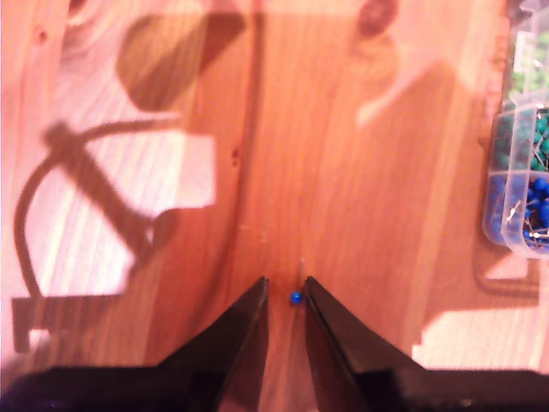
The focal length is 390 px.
Along the camera's viewing axis, point (x=69, y=157) is 0.13 m out.
By my estimate, the single blue pin @ (x=296, y=297) is 0.13 m from the camera.
By my estimate, the tabletop @ (x=360, y=215) is 0.13 m from the camera.
The distance between the lens and point (x=336, y=40) is 0.13 m.
